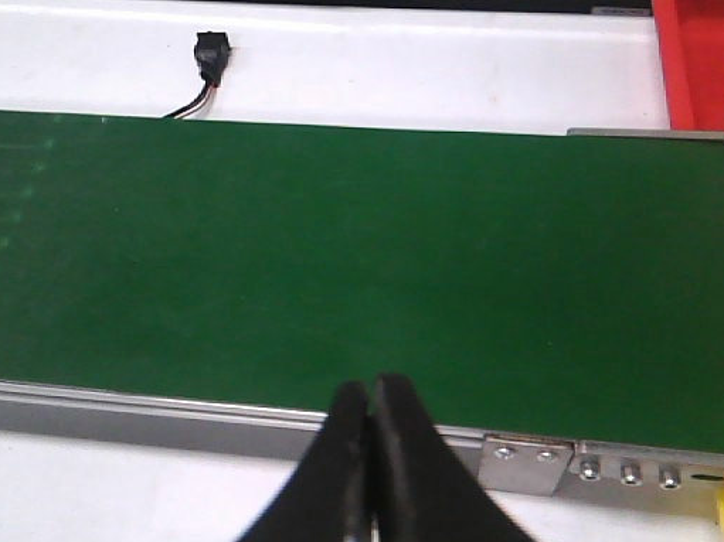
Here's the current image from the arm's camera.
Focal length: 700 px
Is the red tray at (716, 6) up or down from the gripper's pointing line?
Up.
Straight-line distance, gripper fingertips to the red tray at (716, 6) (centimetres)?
About 45.0 cm.
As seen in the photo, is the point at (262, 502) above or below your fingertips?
Below.
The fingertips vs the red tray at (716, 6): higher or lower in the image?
Lower.
